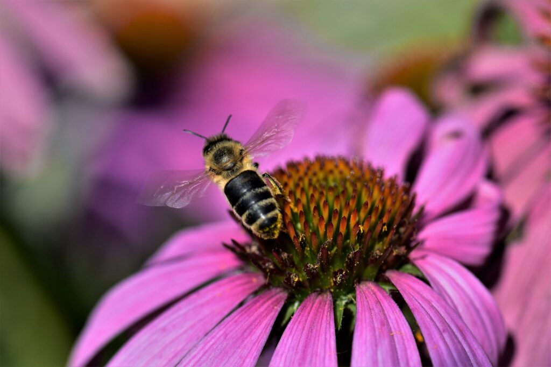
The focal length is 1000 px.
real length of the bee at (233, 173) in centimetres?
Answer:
2.2 cm
